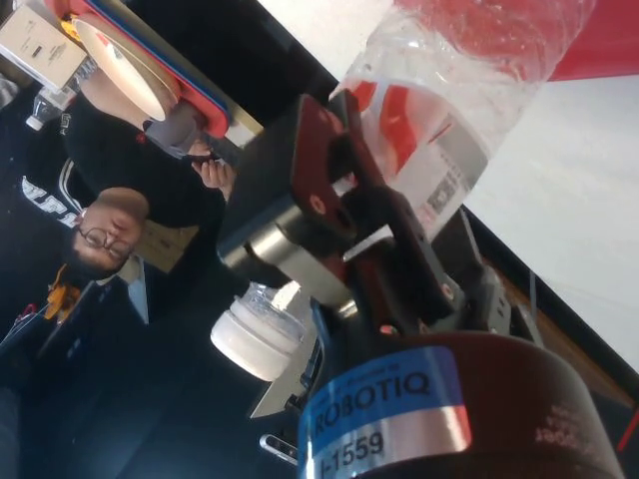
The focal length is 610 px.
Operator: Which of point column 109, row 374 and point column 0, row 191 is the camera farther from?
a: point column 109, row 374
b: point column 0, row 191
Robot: b
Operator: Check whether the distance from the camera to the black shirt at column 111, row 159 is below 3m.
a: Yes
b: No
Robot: a
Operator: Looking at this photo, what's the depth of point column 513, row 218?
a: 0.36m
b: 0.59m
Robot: b
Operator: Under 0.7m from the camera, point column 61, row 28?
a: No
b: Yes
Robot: a
